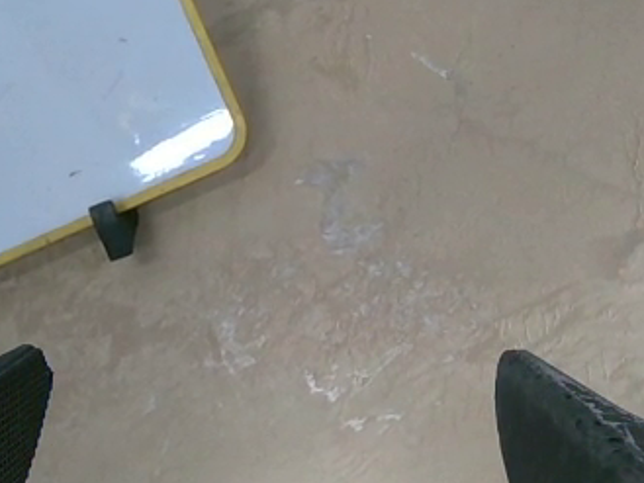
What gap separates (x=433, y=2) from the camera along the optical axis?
0.433 m

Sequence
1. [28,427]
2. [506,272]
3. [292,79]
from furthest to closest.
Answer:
[292,79] > [506,272] > [28,427]

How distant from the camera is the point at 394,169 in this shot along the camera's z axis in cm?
40.5

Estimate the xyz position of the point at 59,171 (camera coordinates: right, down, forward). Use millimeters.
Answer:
(-140, -38, 405)

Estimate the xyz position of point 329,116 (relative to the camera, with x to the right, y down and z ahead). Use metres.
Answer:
(0.004, -0.070, 0.425)

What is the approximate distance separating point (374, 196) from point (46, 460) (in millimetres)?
223

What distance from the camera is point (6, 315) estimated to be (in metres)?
0.435

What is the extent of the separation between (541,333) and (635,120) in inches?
4.69

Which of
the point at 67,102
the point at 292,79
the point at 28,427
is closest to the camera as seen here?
the point at 28,427

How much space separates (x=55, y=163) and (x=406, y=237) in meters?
0.190

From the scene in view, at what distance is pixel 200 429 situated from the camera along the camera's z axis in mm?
384

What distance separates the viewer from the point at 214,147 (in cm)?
40.1

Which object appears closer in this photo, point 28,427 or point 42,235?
point 28,427

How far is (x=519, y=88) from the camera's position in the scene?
0.402 meters

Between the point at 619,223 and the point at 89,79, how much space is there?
277 mm

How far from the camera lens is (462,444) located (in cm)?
35.0

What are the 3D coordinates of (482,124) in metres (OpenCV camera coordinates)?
(0.084, -0.062, 0.401)

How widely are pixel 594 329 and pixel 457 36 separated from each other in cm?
17.7

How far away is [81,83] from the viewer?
39.7cm

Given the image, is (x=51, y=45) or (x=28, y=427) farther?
(x=51, y=45)

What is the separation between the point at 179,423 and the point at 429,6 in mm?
267

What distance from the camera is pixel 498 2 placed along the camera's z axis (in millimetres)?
423

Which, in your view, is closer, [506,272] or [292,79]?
[506,272]
